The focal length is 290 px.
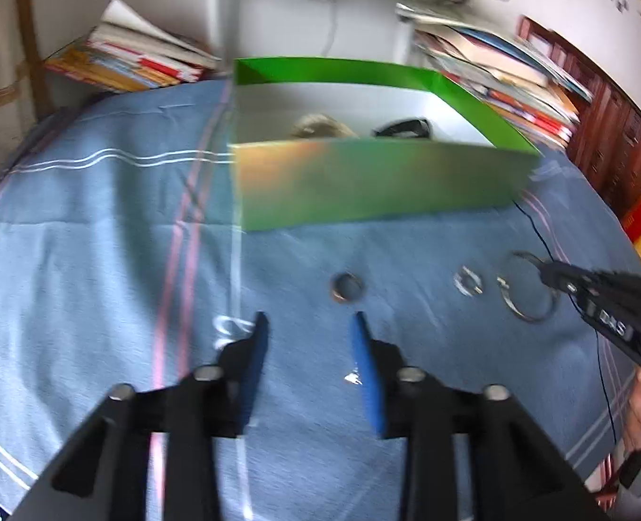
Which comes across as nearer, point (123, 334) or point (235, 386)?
point (235, 386)

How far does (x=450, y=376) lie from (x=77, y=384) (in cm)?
22.8

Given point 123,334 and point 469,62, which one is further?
point 469,62

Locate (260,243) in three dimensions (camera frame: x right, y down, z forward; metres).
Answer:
(-0.042, -0.012, 0.201)

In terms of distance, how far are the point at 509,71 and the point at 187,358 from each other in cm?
50.6

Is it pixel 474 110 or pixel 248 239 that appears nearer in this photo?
pixel 248 239

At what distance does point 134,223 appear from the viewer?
0.643ft

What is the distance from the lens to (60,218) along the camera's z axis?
190mm

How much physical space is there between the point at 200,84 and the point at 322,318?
393mm

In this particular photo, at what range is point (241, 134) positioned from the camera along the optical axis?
0.279 m

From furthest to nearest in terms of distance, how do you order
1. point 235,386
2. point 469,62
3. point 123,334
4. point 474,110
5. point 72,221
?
point 469,62 > point 474,110 > point 72,221 > point 123,334 > point 235,386

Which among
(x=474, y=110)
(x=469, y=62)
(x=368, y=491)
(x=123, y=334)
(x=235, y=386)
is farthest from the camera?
(x=469, y=62)

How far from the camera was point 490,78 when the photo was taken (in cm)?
32.1

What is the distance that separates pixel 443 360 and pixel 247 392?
131 mm

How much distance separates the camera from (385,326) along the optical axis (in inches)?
6.81

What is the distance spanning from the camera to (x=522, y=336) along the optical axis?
0.174 m

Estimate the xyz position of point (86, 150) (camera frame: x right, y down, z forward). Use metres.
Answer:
(-0.287, -0.131, 0.252)

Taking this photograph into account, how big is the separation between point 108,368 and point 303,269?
143 millimetres

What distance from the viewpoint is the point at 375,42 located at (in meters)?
0.472

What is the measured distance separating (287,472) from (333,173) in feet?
0.566

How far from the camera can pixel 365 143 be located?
0.162 metres

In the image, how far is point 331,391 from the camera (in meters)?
0.146

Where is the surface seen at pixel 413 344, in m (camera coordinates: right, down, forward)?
(0.057, 0.052, 0.167)
